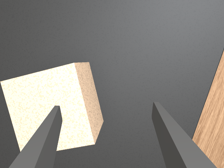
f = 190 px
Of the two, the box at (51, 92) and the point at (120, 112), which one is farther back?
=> The point at (120, 112).
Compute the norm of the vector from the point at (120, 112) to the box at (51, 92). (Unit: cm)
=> 14.0 cm.
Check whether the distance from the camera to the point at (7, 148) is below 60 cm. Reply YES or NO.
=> YES.
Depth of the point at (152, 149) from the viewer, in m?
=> 0.342 m.
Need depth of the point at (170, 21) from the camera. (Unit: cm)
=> 31.4 cm.
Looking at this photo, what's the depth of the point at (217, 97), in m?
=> 0.960 m.
